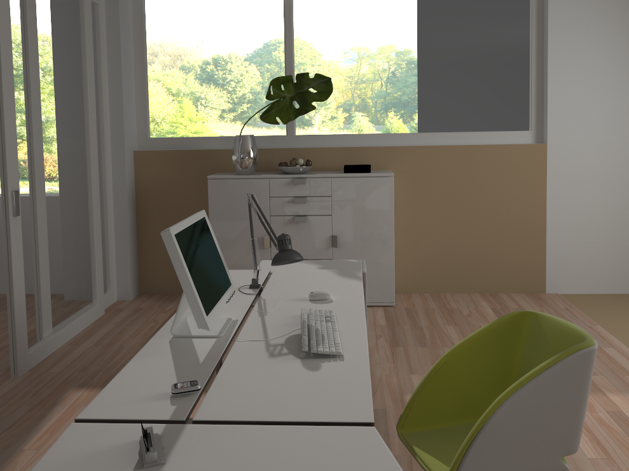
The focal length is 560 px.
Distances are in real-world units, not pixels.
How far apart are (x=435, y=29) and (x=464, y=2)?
34 cm

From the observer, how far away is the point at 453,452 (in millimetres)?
1826

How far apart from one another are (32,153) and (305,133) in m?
2.24

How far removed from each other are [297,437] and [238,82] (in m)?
3.95

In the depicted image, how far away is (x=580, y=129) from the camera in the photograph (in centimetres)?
467

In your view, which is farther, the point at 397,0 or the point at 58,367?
the point at 397,0

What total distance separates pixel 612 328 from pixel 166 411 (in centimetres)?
357

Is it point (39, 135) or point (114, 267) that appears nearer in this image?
point (39, 135)

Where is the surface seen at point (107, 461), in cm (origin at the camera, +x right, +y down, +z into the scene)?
(-48, 52, 138)

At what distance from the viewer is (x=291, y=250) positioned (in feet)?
7.76

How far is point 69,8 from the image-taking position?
3921mm

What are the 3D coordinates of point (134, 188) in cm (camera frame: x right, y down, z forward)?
(-161, -42, 501)

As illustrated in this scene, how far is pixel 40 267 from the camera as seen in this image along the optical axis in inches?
146

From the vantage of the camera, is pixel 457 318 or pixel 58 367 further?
pixel 457 318

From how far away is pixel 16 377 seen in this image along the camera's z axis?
3502 millimetres

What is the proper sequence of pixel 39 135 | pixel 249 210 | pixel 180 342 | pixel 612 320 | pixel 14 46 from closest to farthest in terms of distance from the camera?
pixel 180 342, pixel 249 210, pixel 14 46, pixel 39 135, pixel 612 320

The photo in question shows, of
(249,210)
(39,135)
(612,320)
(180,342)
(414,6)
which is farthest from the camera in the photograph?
(414,6)

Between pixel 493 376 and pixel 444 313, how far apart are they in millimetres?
2503

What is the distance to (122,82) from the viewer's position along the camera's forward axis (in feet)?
15.3

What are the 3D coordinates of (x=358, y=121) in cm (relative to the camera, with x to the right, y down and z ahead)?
(39, -101, 489)

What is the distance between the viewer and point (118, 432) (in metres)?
1.50

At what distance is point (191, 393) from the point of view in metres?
1.69

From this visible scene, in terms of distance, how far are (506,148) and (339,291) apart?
2748 millimetres
